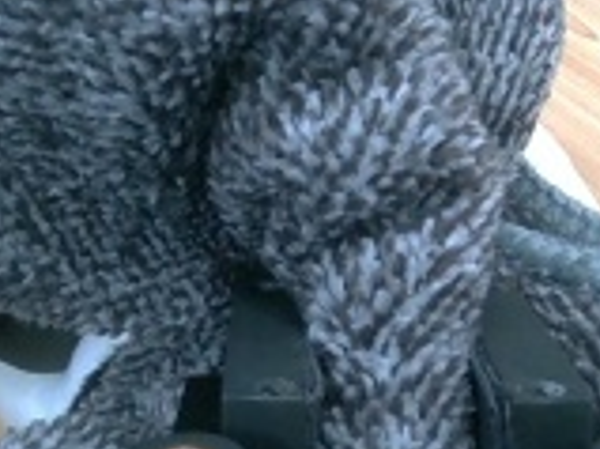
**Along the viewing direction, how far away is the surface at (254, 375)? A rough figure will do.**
8 cm

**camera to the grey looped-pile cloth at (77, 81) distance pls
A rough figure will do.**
8 cm

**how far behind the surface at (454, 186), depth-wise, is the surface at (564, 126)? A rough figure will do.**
19 cm

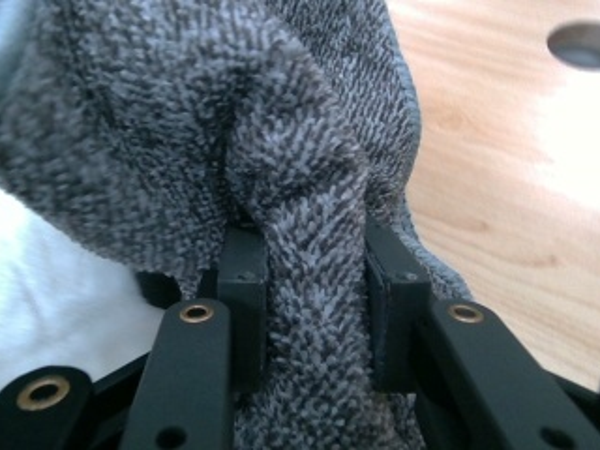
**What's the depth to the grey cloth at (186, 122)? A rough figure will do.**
8 cm

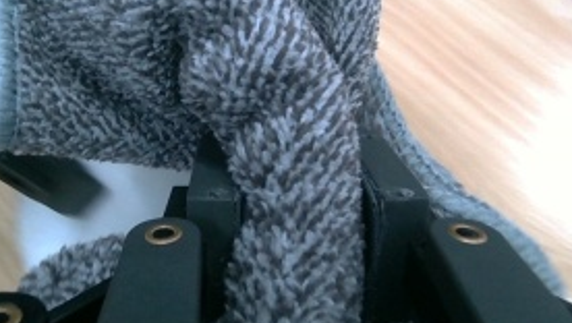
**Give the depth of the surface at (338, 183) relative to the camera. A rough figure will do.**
8 cm

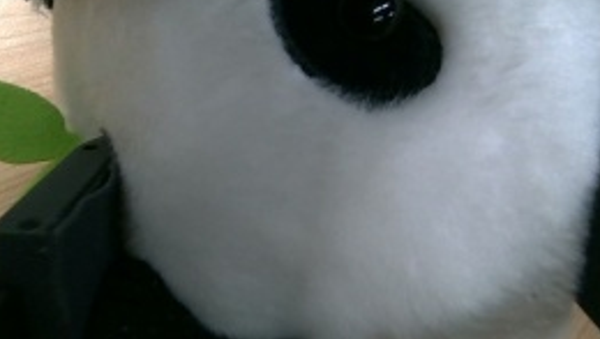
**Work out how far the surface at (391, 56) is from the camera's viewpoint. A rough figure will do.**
7 cm

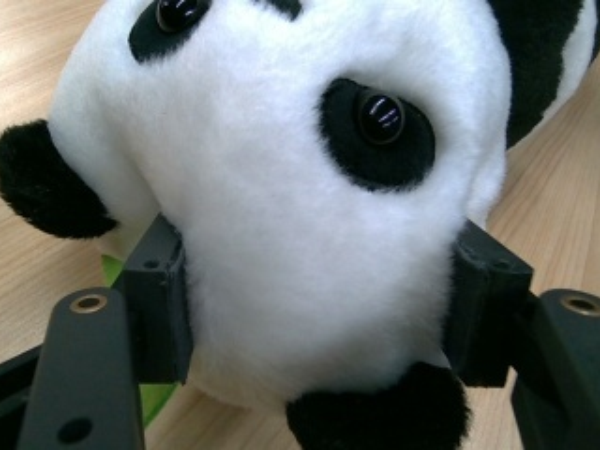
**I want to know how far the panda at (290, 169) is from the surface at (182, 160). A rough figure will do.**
2 cm

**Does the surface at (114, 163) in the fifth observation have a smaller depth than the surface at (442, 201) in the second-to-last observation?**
no

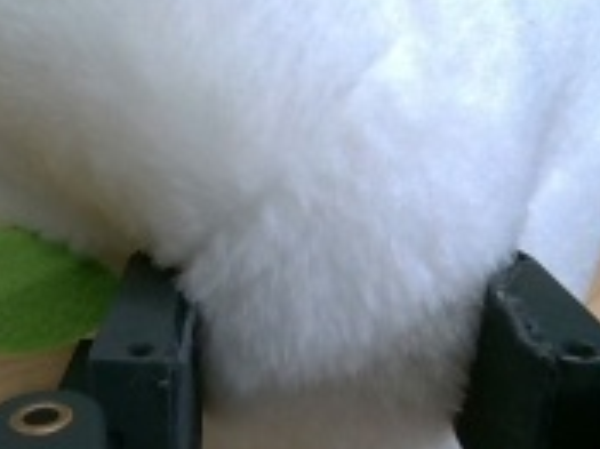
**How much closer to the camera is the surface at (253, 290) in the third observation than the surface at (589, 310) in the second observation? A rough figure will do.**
11 cm

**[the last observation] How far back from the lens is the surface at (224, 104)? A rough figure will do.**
9 cm

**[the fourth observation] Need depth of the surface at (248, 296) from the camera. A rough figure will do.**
8 cm

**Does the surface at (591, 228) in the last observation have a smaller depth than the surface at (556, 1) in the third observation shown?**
yes

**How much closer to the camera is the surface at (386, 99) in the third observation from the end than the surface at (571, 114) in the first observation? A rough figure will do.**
21 cm

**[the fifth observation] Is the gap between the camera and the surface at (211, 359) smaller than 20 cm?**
yes

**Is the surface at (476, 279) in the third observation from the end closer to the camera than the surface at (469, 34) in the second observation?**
yes

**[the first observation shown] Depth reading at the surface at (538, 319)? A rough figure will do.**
9 cm

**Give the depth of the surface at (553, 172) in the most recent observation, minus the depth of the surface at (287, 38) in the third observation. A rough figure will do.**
2 cm

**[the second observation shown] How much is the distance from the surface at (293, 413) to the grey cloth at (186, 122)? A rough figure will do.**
6 cm

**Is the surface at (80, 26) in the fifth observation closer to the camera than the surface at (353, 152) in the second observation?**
no

